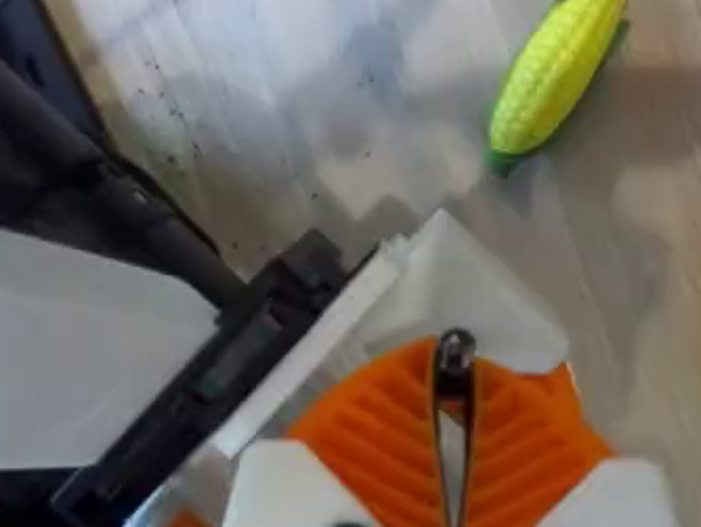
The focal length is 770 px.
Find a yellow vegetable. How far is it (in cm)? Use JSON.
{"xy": [557, 74], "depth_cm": 32.2}
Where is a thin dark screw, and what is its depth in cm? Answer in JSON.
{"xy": [452, 360], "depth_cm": 18.4}
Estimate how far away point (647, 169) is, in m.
0.36
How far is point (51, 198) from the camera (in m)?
0.21
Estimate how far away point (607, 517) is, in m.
0.15
